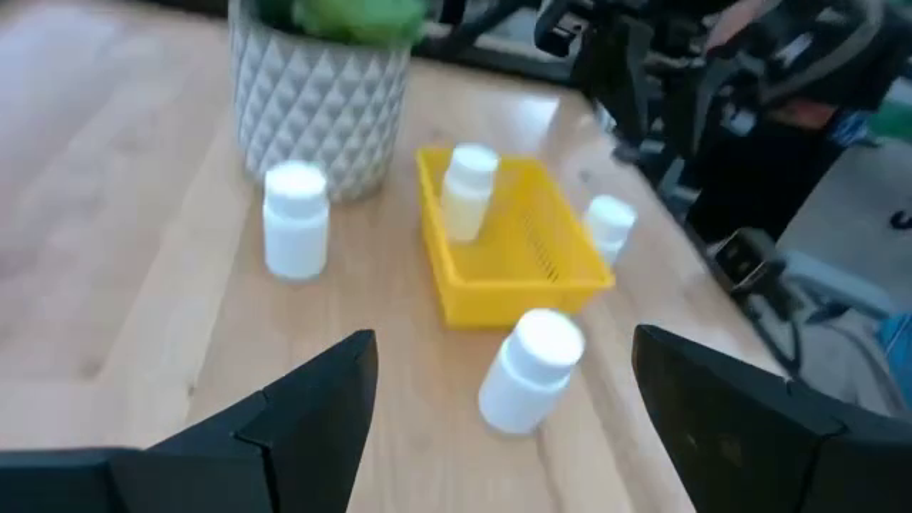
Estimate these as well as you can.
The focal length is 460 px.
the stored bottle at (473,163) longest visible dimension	8.0 centimeters
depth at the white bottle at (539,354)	22.8 centimeters
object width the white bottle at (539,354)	3.8 centimeters
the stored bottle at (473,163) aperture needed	3.6 centimeters
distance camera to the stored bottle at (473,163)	34.6 centimeters
